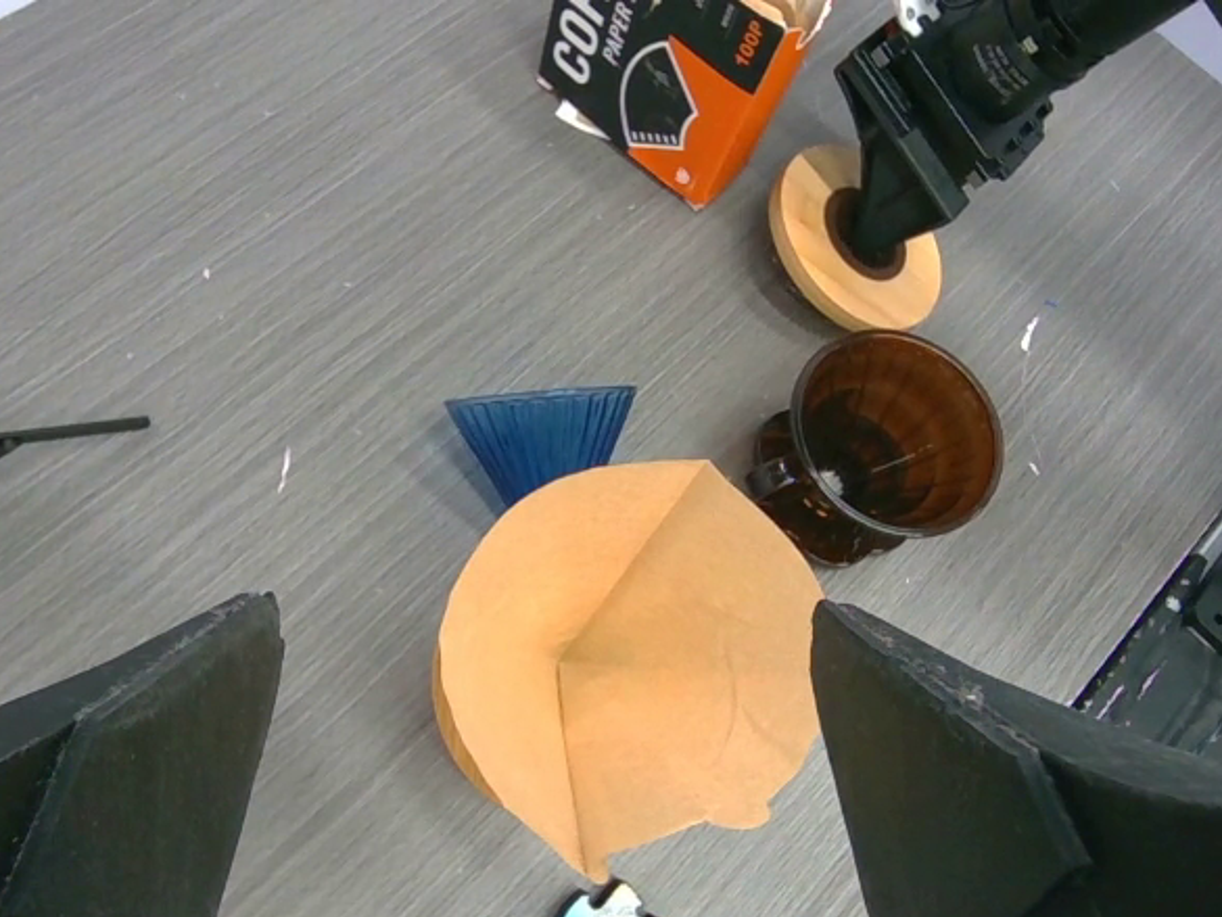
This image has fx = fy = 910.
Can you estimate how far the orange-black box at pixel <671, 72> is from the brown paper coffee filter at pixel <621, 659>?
Approx. 34.0 centimeters.
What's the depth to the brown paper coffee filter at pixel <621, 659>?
Approx. 30.4 centimeters.
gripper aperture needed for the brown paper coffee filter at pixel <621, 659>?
Approx. 10.1 centimeters.
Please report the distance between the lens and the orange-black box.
Approx. 48.4 centimeters.
